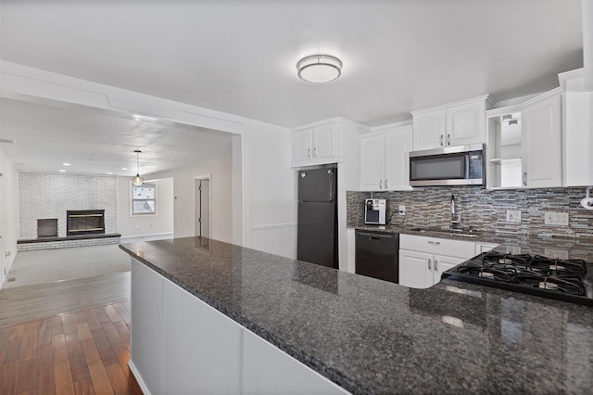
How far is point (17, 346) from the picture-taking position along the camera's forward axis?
8.37 ft

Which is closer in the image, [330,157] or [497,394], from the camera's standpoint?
[497,394]

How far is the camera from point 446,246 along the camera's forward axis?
110 inches

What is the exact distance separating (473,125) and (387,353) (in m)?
3.02

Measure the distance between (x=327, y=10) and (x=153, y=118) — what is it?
2.08 metres

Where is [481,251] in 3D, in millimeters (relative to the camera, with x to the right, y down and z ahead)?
(1683, 493, 2572)

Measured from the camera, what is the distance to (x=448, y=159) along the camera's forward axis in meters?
3.06

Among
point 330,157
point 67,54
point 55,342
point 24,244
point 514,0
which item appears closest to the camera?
point 514,0

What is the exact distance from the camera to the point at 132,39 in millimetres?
1849

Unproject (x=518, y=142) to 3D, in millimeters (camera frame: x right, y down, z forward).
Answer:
(2242, -557, 2855)

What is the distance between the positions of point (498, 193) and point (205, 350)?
322cm

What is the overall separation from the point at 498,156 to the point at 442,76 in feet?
3.89

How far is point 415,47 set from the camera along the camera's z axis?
1970 millimetres

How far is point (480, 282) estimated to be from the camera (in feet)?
3.87

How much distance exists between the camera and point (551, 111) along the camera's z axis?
228 centimetres

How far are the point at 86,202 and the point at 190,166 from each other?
5093 millimetres

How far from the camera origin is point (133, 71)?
7.55 feet

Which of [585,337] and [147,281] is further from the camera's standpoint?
[147,281]

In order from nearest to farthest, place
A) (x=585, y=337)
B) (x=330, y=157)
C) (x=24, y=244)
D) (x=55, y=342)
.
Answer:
(x=585, y=337) → (x=55, y=342) → (x=330, y=157) → (x=24, y=244)

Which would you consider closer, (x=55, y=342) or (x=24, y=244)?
(x=55, y=342)

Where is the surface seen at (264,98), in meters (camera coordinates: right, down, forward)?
(-0.33, -1.02, 2.93)

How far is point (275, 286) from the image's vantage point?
1.10m

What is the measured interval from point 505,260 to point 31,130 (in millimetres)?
5460
